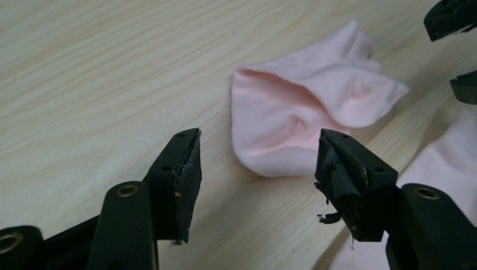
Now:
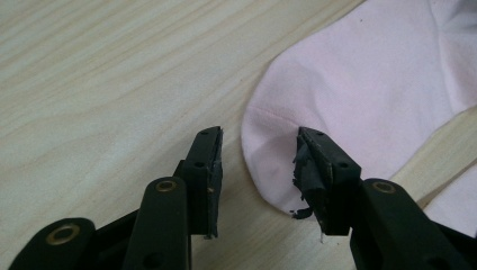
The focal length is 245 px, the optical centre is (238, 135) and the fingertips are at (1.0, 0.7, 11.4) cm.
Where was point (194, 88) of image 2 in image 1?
[177, 117]
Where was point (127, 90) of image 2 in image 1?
[122, 117]
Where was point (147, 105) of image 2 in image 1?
[138, 129]
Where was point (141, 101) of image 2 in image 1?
[133, 126]
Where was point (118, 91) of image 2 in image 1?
[115, 118]
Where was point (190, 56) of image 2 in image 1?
[176, 92]
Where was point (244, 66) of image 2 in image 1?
[220, 102]
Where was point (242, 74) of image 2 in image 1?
[218, 108]
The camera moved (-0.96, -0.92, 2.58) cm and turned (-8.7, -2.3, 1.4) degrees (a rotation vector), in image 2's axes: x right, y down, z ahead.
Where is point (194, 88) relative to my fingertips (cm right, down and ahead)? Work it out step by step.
Same point in image 1: (177, 117)
Lens distortion: small
With the camera's turn undone = (177, 117) rotated by (8.7, 2.3, -1.4) degrees = (185, 81)
Disparity in x = 185 − 194 = -9 px, too small to triangulate
Depth ≈ 12.4 cm
Right of the camera = (x − centre x) × depth / focal length = (194 − 238) × 12.4 / 245 = -2.2 cm
Down from the camera = (y − centre y) × depth / focal length = (88 − 135) × 12.4 / 245 = -2.4 cm
Offset = (right, down, depth) − fingertips = (-2.2, -2.4, 12.4) − (1.0, 0.7, 11.4) = (-3.2, -3.1, 1.0) cm
Is that point where the fingertips would close? no
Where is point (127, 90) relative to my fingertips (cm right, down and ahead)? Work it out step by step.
Same point in image 1: (122, 117)
Lens distortion: small
With the camera's turn undone = (122, 117) rotated by (8.7, 2.3, -1.4) degrees = (131, 82)
Disparity in y = 82 − 90 = -8 px, too small to triangulate
Depth ≈ 12.1 cm
Right of the camera = (x − centre x) × depth / focal length = (127 − 238) × 12.1 / 245 = -5.5 cm
Down from the camera = (y − centre y) × depth / focal length = (90 − 135) × 12.1 / 245 = -2.2 cm
Offset = (right, down, depth) − fingertips = (-5.5, -2.2, 12.1) − (1.0, 0.7, 11.4) = (-6.5, -2.9, 0.7) cm
Is that point where the fingertips would close? no
